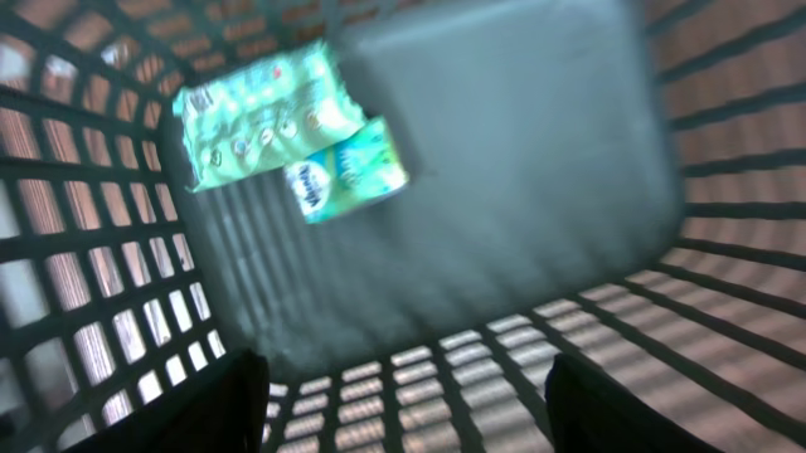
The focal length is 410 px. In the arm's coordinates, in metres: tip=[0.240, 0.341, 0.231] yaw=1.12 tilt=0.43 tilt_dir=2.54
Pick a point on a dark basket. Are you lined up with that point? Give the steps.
Dark basket: at (705, 329)
Where the gripper would land: (383, 263)
Error right in the picture ≈ 0.170 m
Error up in the picture ≈ -0.022 m
Picture right, in the arm's axes = (cos(yaw), sin(yaw)) = (cos(1.12), sin(1.12)) = (0.436, 0.900)
Picture up, in the arm's axes = (-sin(yaw), cos(yaw)) = (-0.900, 0.436)
Move = error right × picture right + error up × picture up = 0.170 × (0.436, 0.900) + (-0.022) × (-0.900, 0.436) = (0.094, 0.143) m
New position = tip + move = (0.240, 0.341) + (0.094, 0.143) = (0.334, 0.484) m
Distance to move = √(0.094² + 0.143²) = 0.171 m
Lined up (within 0.02 m)? 0.171 ≥ 0.02, so no
